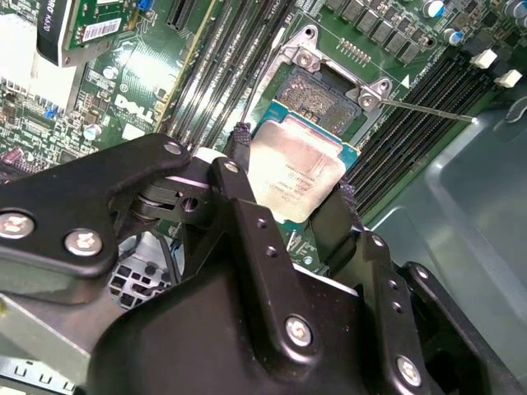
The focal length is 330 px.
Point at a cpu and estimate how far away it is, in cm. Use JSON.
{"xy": [298, 180], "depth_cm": 14.4}
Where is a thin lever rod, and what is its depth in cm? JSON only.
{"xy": [428, 109], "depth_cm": 20.1}
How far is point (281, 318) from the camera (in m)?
0.062
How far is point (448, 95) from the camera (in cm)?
19.8
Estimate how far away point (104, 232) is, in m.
0.065
